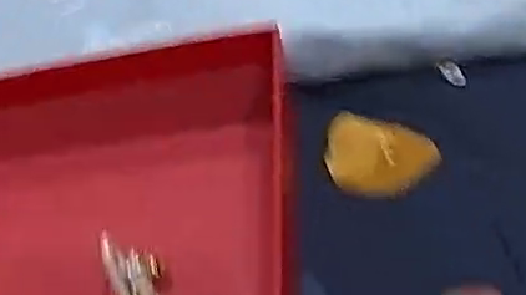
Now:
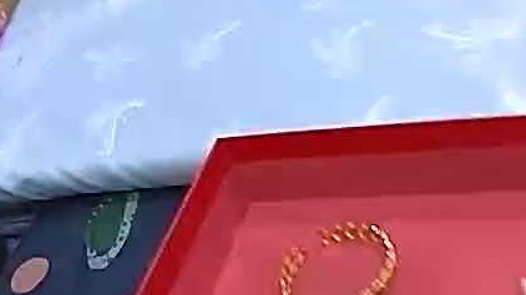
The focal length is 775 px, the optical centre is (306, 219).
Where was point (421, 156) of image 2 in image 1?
[5, 116]
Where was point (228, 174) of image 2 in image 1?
out of view
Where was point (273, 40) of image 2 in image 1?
out of view
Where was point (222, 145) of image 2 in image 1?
out of view
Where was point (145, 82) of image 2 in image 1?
out of view
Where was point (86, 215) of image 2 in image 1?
out of view
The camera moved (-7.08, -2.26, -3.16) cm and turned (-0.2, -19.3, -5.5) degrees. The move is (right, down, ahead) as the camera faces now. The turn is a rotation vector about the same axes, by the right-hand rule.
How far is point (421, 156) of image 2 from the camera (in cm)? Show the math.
Match in image 1: (5, 116)
Lens distortion: too large to triangulate
Depth ≈ 37.9 cm
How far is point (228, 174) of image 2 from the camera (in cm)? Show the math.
Match in image 1: out of view, so can't triangulate
Depth ≈ 42.2 cm
